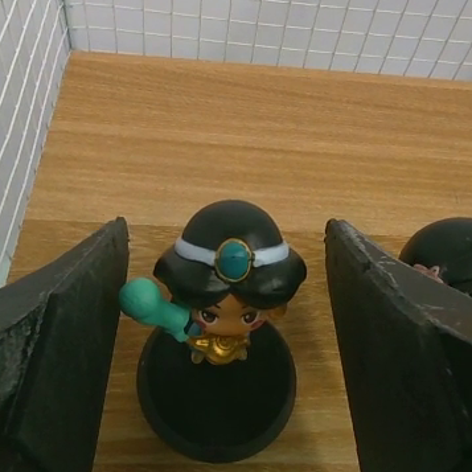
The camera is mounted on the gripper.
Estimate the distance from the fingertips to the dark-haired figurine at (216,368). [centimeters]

3.9 cm

